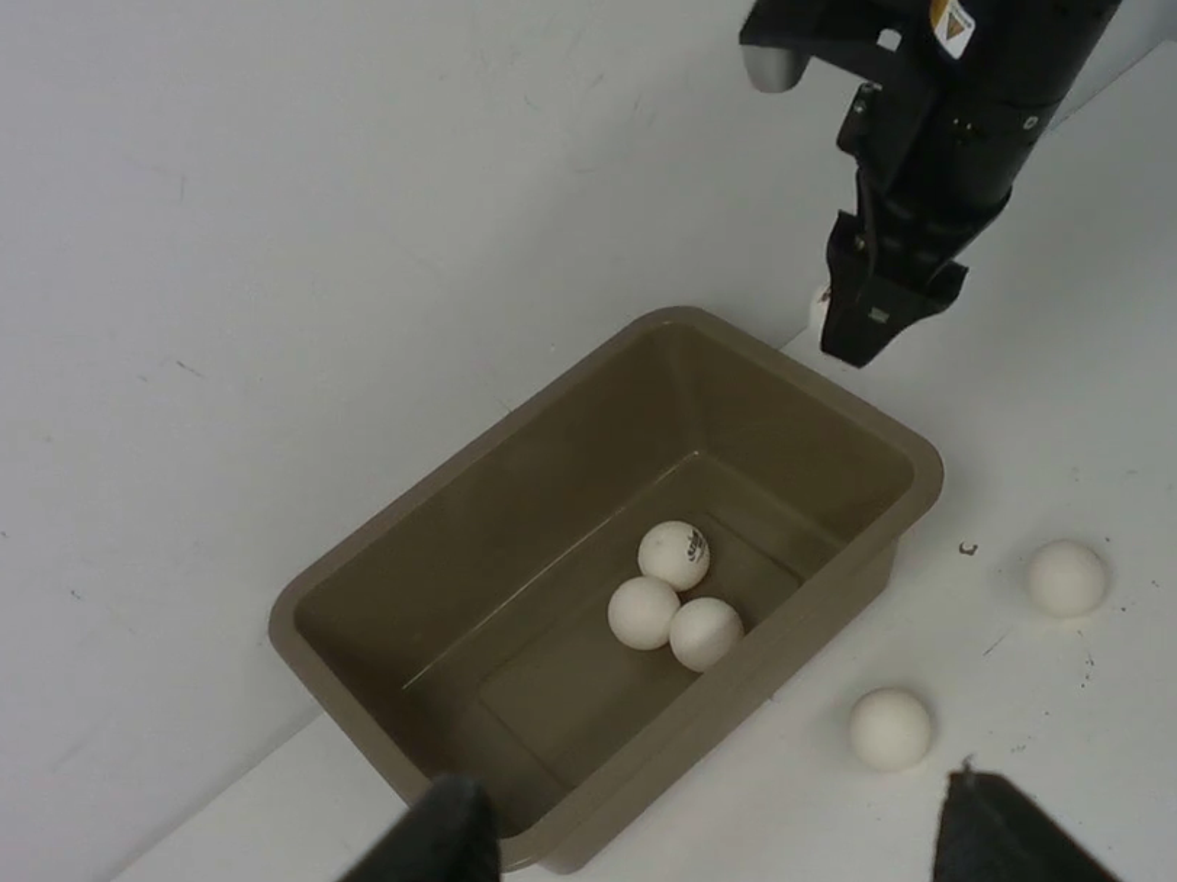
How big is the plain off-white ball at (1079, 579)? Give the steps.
True size ≈ 3.9 cm
Edges: (1028, 579), (1108, 579)
Apparent size = 1108 − 1028 = 80 px
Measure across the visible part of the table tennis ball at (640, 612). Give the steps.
True size ≈ 3.8 cm
Edges: (629, 645), (653, 579)
Apparent size = √((653 − 629)² + (645 − 579)²) = 70 px
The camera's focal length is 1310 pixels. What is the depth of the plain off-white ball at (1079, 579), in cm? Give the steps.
Depth = focal length × true size ÷ apparent size = 1310 × 3.9 ÷ 80 = 63.9 cm
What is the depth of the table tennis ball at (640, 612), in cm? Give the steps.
Depth = focal length × true size ÷ apparent size = 1310 × 3.8 ÷ 70 = 71.1 cm
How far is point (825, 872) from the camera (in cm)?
61.8
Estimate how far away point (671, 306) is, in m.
0.76
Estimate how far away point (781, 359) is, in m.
0.71
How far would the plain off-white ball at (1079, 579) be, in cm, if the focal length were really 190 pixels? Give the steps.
Depth = focal length × true size ÷ apparent size = 190 × 3.9 ÷ 80 = 9.3 cm
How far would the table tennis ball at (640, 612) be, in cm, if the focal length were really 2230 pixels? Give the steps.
Depth = focal length × true size ÷ apparent size = 2230 × 3.8 ÷ 70 = 121.1 cm
